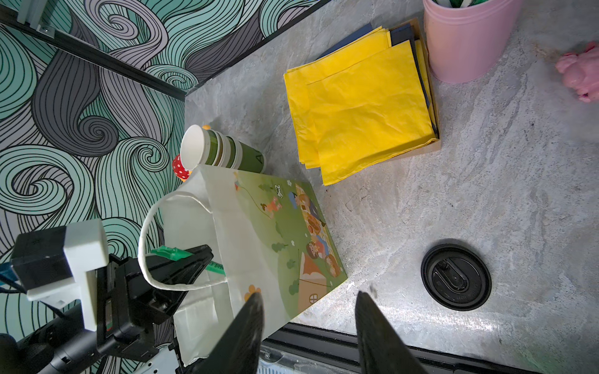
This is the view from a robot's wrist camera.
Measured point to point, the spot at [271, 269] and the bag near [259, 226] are 5.7cm apart.
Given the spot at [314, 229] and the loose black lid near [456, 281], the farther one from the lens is the spot at [314, 229].
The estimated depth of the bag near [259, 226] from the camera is 29.6cm.
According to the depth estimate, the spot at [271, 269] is 27.4cm from the camera.
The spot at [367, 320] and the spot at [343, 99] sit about 38.7cm from each other.
